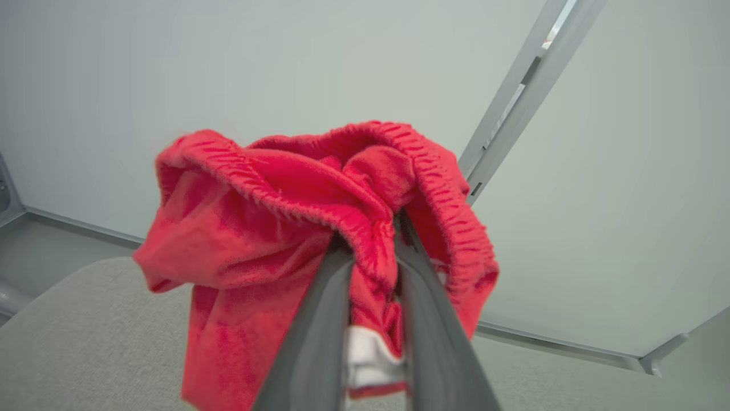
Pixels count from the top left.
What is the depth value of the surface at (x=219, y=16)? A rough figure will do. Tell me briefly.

Its depth is about 435 millimetres.

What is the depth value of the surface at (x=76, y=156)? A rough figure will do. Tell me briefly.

Its depth is about 585 millimetres.

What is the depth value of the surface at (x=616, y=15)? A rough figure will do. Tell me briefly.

Its depth is about 405 millimetres.

